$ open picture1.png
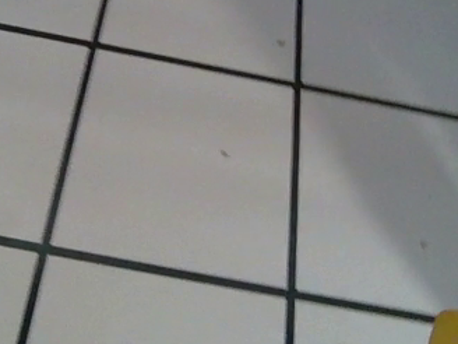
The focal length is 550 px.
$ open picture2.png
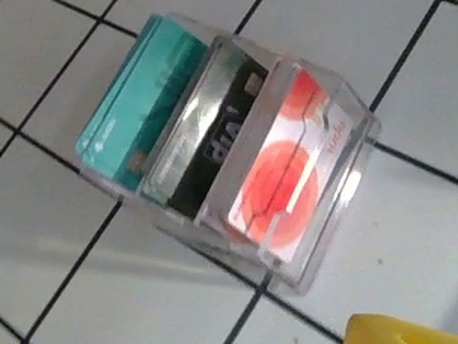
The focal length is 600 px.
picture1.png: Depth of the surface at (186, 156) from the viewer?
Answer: The camera is 24.2 centimetres from the surface at (186, 156).
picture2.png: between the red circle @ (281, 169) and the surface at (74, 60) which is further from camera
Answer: The surface at (74, 60), I'd say.
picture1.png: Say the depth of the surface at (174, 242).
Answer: The camera is 22.5 centimetres from the surface at (174, 242).
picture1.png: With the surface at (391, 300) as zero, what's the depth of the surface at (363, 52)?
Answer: About 5.0 centimetres further away.
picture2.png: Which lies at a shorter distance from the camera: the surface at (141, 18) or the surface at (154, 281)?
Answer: I'd say the surface at (154, 281).
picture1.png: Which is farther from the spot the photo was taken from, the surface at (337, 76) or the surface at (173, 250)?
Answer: The surface at (337, 76) is further away.
